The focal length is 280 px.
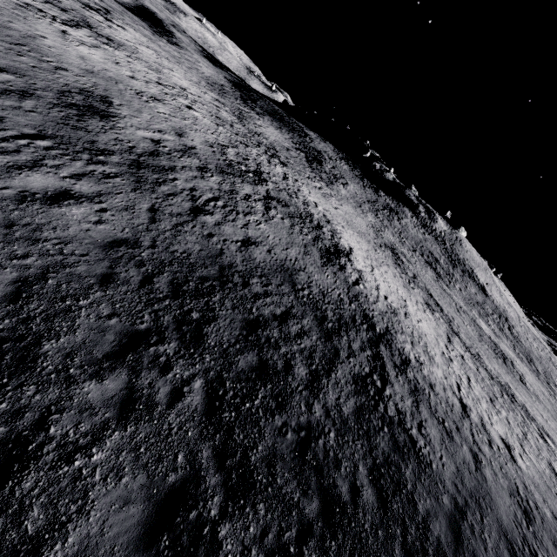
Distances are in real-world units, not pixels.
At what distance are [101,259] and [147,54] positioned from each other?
32.4 meters

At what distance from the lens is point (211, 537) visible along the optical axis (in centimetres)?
582

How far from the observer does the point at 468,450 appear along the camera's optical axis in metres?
12.6

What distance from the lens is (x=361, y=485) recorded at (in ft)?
27.4

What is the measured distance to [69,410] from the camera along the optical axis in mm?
6129

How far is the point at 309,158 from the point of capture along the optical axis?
5503 cm

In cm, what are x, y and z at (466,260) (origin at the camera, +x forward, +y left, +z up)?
(7462, -5049, 478)

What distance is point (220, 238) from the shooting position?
13.8m

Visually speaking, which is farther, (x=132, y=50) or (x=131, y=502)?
(x=132, y=50)

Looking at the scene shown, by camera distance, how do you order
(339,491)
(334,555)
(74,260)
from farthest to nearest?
(74,260)
(339,491)
(334,555)

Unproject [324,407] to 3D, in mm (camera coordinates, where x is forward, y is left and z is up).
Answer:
(9766, -1602, -4532)

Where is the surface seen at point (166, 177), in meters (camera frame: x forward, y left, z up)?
(14.83, 5.95, 5.35)

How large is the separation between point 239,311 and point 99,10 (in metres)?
39.8

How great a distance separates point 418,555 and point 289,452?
445cm

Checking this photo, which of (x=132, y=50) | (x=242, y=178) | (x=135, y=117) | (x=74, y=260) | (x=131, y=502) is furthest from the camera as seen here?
(x=132, y=50)

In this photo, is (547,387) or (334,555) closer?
(334,555)

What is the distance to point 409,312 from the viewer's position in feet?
75.4

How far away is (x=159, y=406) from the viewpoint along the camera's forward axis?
713 cm

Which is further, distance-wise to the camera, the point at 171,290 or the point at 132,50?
the point at 132,50

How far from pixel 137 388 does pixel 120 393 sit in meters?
0.38

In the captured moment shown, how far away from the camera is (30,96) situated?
12828 mm

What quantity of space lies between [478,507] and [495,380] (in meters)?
20.2

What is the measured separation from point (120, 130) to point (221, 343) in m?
13.6
